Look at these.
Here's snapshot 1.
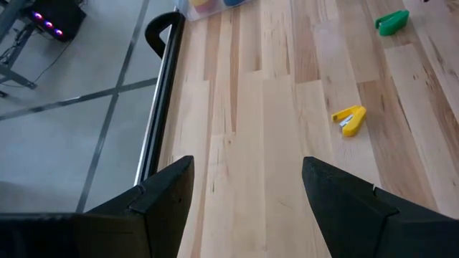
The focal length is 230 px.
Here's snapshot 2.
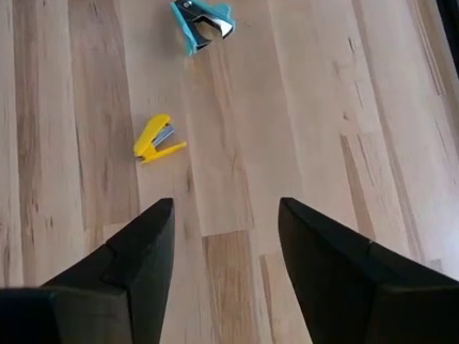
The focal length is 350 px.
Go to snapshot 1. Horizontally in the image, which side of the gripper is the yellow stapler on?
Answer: right
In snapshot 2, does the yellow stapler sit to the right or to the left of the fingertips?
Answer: left
